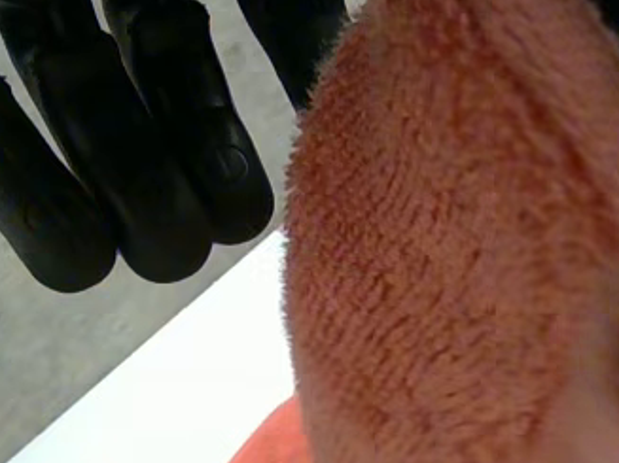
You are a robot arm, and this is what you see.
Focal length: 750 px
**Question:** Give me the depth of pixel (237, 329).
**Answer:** 59.2 cm

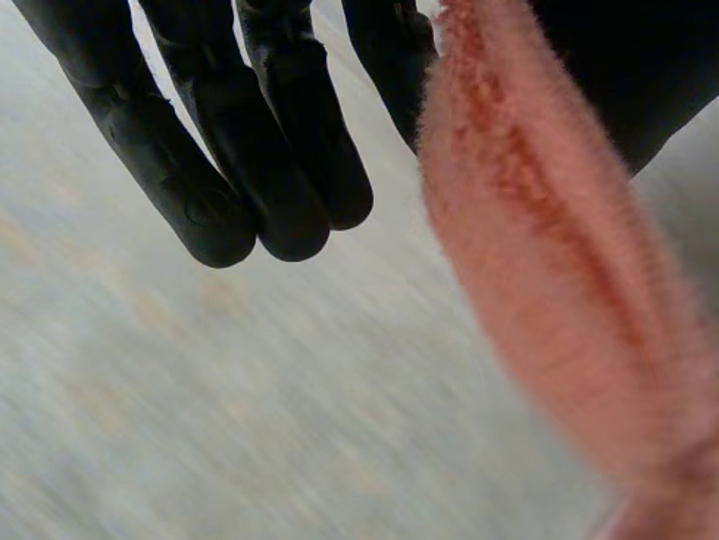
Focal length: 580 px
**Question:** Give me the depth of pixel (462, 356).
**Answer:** 53.1 cm

